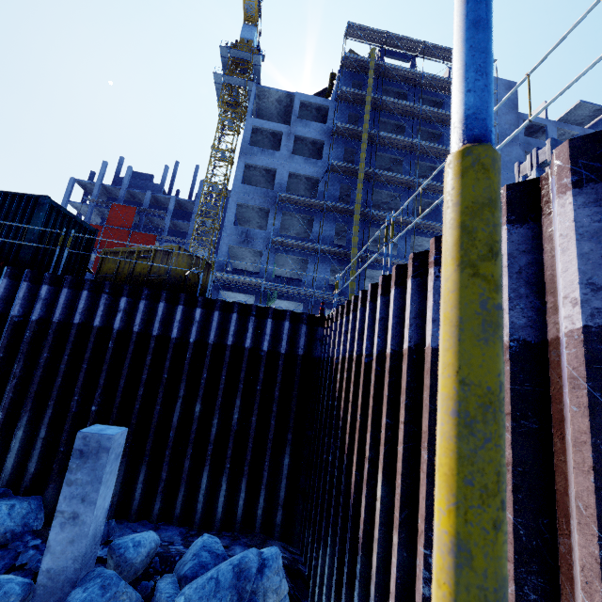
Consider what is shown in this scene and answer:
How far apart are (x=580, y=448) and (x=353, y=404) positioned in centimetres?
393

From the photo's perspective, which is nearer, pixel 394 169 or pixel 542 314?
pixel 542 314

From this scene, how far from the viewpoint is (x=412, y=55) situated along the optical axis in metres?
32.3

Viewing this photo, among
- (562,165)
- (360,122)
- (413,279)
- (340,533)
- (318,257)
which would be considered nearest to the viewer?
(562,165)

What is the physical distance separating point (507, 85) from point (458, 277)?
152 feet

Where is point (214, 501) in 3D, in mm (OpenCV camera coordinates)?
(-2169, 5061, 7586)

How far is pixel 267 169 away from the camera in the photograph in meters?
28.5

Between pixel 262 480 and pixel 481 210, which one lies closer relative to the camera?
pixel 481 210

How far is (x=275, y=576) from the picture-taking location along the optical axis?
468 centimetres

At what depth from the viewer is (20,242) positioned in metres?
8.43

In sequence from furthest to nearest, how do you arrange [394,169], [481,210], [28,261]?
[394,169] → [28,261] → [481,210]

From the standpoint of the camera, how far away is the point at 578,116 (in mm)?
36250

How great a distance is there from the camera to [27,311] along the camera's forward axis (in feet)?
26.0

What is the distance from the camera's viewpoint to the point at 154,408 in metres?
7.76

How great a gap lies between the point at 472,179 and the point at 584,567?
2.07m

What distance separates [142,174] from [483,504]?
234 feet

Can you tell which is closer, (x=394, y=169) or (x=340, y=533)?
(x=340, y=533)

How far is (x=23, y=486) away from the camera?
23.2 ft

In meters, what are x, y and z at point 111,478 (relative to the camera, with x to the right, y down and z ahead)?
(-3.50, 3.27, 5.56)

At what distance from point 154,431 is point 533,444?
319 inches

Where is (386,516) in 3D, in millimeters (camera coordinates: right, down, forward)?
(1012, 2566, 3578)

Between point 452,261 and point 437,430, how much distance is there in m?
0.29

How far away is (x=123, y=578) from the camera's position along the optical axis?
5184mm
